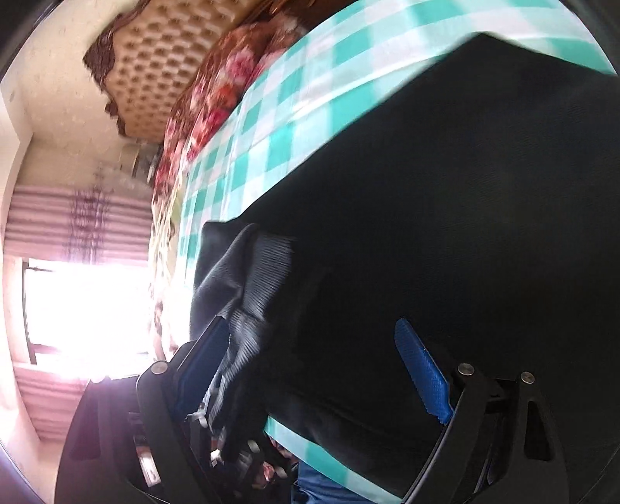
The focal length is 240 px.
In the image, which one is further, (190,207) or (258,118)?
(190,207)

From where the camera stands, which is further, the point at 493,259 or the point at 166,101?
the point at 166,101

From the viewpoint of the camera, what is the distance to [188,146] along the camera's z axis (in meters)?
0.784

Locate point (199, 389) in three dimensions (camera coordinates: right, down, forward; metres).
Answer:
(-0.044, 0.051, 0.076)

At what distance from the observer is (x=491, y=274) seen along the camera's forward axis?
9.9cm

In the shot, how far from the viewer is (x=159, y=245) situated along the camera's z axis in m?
1.055

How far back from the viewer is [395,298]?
141mm

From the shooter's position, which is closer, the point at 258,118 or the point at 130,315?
the point at 258,118

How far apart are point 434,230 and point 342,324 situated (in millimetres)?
89

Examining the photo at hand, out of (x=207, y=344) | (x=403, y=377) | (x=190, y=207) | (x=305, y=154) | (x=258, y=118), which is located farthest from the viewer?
(x=190, y=207)

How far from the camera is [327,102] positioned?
211 millimetres

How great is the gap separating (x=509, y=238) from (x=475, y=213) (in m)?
0.024

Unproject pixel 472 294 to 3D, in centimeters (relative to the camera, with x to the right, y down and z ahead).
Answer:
(8.6, 2.0, 10.6)

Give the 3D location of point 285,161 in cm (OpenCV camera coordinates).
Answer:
(-3.1, -10.7, 25.3)

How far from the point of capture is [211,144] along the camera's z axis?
1.785 feet

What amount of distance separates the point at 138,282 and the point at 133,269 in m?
0.167

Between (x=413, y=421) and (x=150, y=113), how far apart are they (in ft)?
7.627

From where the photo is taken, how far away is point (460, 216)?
11.4cm

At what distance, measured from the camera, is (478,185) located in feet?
0.345

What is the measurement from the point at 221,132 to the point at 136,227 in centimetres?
242.8

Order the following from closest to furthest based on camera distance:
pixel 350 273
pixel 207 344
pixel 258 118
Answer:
pixel 207 344, pixel 350 273, pixel 258 118

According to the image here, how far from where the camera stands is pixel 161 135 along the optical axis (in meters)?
1.739

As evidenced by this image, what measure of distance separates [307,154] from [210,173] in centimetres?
36.1
